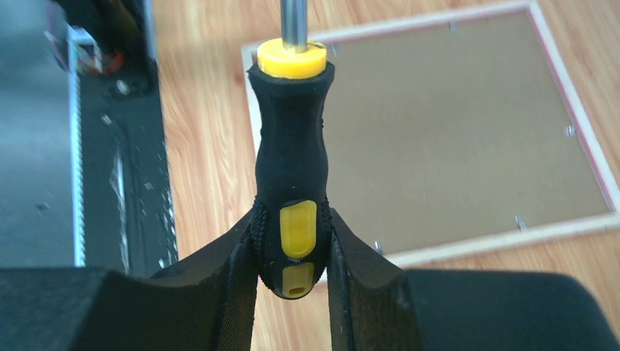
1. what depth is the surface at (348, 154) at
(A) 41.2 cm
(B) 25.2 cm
A
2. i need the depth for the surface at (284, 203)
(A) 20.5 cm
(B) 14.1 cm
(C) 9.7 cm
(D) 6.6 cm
C
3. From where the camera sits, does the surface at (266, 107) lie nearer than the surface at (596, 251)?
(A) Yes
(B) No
A
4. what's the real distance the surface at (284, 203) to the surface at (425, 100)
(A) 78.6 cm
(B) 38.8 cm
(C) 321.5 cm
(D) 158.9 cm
B
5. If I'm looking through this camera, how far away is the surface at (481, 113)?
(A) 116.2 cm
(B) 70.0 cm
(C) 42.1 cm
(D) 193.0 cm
C
